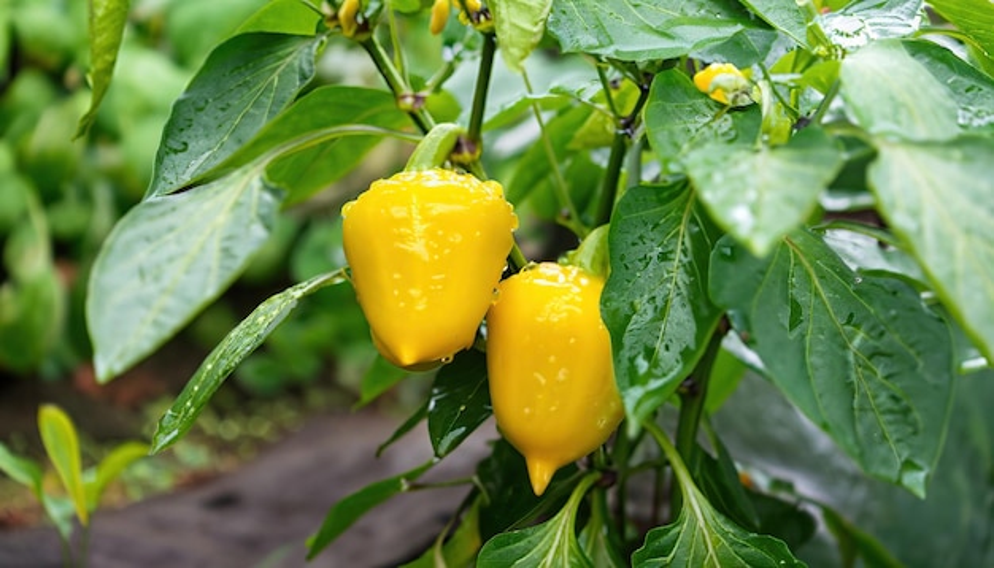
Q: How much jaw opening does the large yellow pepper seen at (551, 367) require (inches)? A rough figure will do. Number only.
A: 2
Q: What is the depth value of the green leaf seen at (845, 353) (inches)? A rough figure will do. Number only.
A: 22
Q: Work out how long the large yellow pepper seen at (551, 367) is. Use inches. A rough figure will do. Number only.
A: 3
